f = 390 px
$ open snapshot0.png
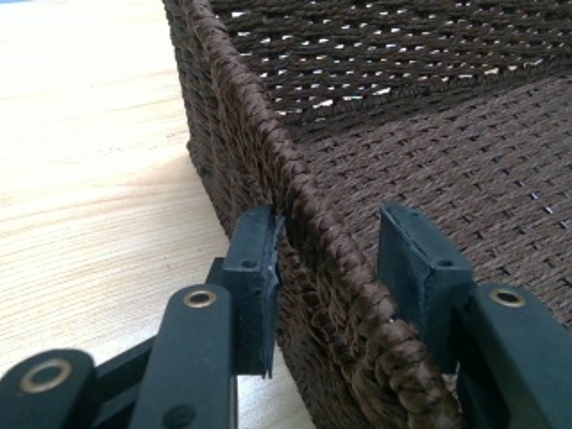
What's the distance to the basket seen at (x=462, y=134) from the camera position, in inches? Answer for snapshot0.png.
10.1 in
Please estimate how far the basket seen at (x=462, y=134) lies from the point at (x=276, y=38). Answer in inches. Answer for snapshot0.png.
5.4 in
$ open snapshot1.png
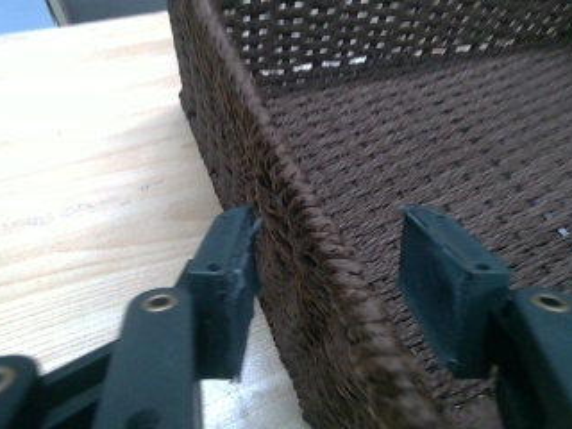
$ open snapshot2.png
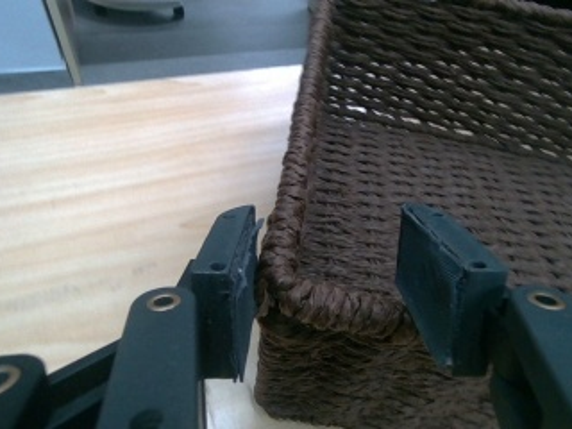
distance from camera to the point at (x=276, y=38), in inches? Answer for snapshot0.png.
8.3 in
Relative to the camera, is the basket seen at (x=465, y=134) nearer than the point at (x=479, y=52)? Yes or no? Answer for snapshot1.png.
yes
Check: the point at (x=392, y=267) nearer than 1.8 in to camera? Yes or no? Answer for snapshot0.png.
no
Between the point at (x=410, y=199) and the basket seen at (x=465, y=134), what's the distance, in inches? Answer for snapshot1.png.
3.2 in
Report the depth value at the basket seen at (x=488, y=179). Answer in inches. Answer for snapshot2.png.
11.8 in
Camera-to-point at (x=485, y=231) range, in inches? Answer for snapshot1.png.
9.0 in
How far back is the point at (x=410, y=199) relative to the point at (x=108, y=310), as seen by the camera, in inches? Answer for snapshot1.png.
1.7 in
